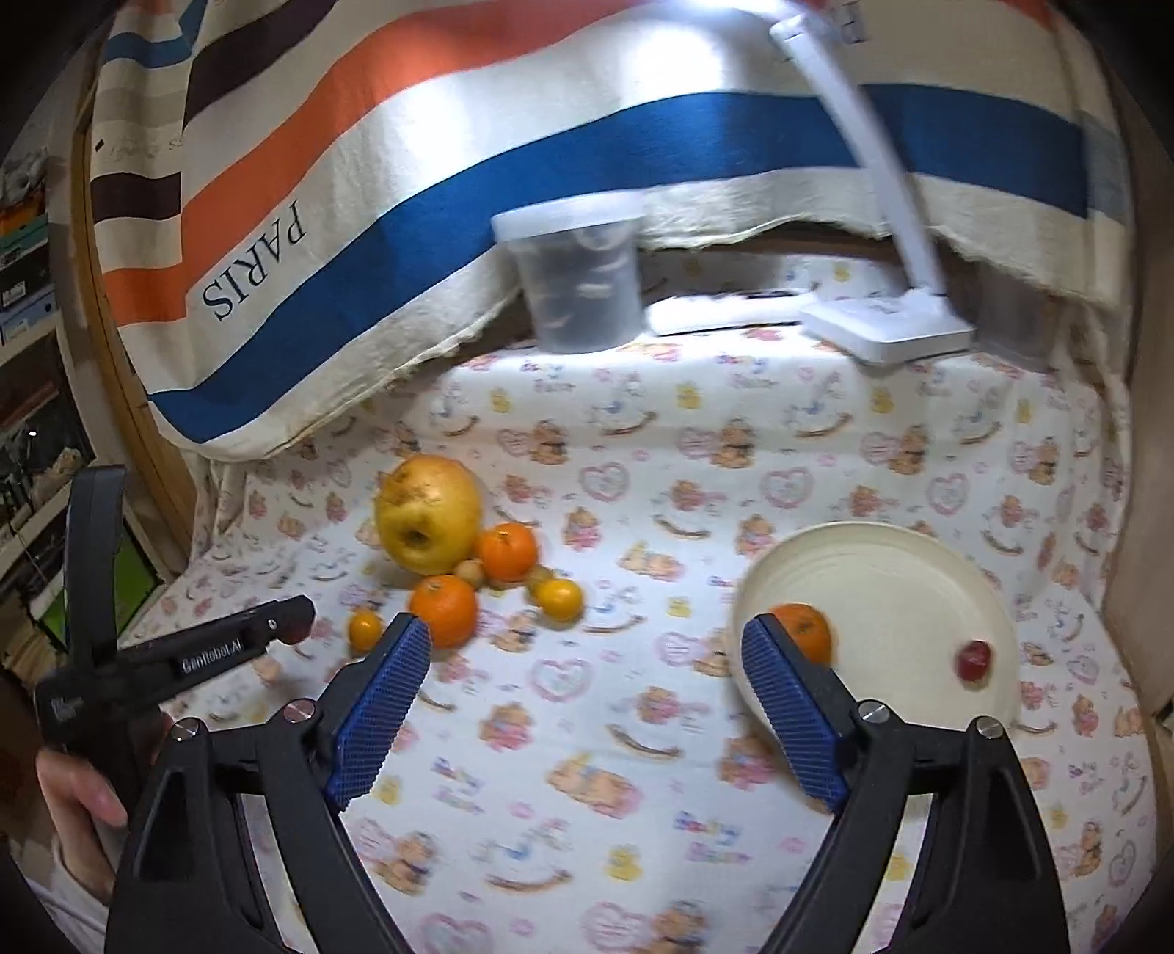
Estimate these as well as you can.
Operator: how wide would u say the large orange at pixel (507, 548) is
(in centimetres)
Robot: 4.3 cm
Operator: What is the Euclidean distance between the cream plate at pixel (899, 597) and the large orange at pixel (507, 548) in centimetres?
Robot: 27.5 cm
